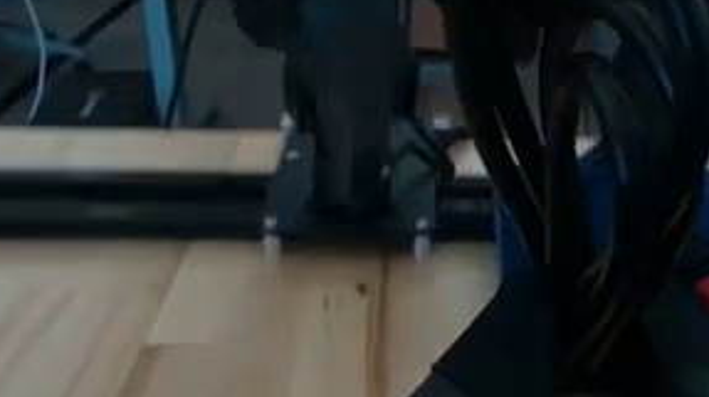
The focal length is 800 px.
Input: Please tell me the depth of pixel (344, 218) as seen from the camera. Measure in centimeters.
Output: 60.0 cm
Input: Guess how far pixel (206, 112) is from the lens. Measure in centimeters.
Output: 275.8 cm
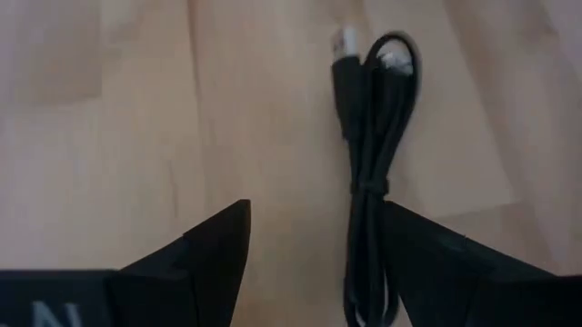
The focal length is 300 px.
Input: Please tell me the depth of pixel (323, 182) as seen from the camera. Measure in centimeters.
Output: 12.9 cm
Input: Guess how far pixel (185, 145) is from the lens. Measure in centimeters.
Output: 13.4 cm
